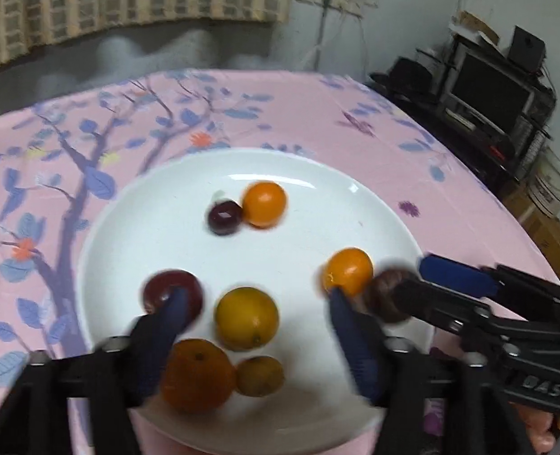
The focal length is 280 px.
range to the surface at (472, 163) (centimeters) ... 82.0
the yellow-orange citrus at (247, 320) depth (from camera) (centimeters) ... 14.5
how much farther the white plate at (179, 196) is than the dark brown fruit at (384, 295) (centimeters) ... 7.4
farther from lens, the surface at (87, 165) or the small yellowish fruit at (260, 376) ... surface at (87, 165)
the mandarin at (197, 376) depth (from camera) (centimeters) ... 11.8
